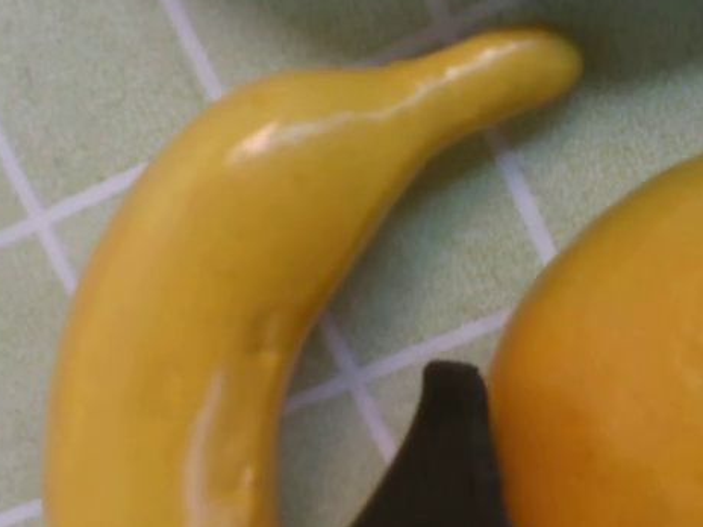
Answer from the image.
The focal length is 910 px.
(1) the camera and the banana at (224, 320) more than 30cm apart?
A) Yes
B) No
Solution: B) No
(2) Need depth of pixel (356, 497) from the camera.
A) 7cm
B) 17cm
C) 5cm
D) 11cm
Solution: B) 17cm
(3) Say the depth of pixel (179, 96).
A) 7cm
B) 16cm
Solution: B) 16cm
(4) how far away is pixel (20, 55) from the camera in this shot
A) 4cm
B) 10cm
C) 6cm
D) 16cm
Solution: D) 16cm
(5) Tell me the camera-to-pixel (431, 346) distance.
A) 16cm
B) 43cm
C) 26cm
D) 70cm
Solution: A) 16cm
